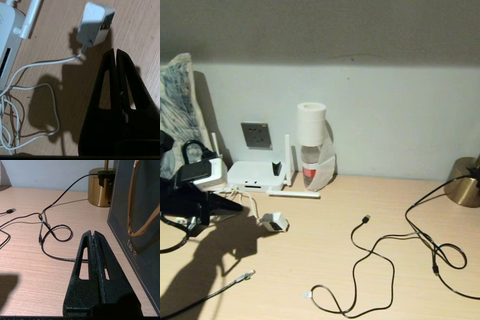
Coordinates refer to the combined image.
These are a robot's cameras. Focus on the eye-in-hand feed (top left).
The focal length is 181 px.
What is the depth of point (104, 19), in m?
0.240
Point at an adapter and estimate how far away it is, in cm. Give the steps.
Pixel: (96, 25)
Edges: (88, 47), (101, 4)
Apparent size = √((101 - 88)² + (47 - 4)²) = 45 px
Real size ≈ 6.0 cm
Distance = focal length · real size / apparent size = 181 · 6.0 / 45 = 24.1 cm
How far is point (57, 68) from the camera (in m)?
0.324
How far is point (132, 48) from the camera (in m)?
0.290
